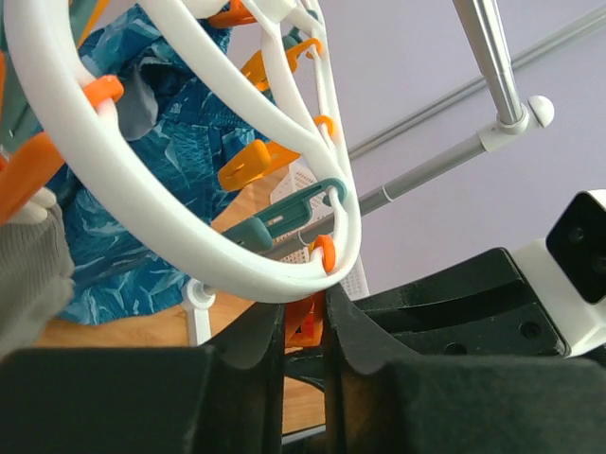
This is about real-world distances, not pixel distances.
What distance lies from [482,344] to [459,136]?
94.2 centimetres

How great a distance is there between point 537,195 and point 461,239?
196mm

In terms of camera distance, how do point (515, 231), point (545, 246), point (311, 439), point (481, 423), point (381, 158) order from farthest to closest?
point (381, 158) > point (515, 231) > point (311, 439) > point (545, 246) > point (481, 423)

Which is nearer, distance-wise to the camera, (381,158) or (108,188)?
(108,188)

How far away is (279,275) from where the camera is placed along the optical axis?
9.7 centimetres

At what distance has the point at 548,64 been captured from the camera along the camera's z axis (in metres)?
0.905

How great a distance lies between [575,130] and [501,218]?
0.838 feet

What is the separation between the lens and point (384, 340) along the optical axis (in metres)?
0.084

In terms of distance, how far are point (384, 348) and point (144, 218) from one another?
0.187ft

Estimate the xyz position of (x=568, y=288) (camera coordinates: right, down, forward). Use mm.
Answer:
(120, 27, 169)

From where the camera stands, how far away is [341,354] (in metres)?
0.075

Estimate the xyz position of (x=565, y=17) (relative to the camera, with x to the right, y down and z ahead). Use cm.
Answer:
(61.5, -51.0, 87.8)

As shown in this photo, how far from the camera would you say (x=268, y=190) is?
3.119 ft

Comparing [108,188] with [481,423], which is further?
[108,188]

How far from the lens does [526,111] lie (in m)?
0.321

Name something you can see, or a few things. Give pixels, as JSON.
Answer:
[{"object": "orange clip", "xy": [308, 317]}]

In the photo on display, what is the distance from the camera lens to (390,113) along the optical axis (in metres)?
1.069

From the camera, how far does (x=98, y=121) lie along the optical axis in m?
0.074
